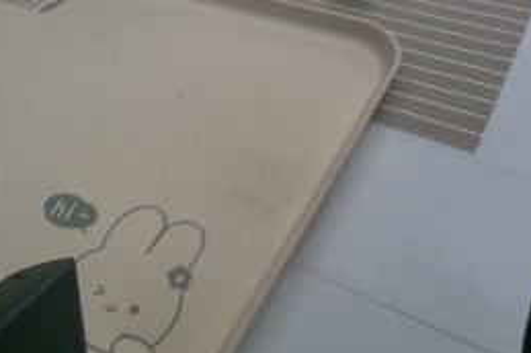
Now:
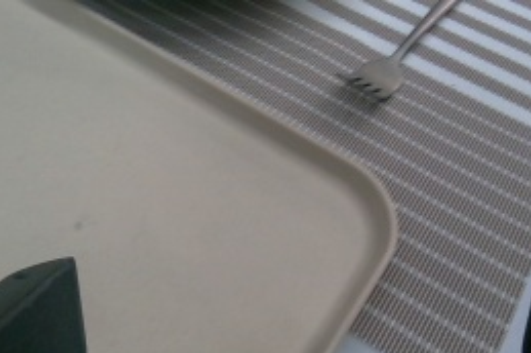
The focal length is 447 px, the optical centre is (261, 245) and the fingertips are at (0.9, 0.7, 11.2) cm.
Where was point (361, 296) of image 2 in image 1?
[374, 102]
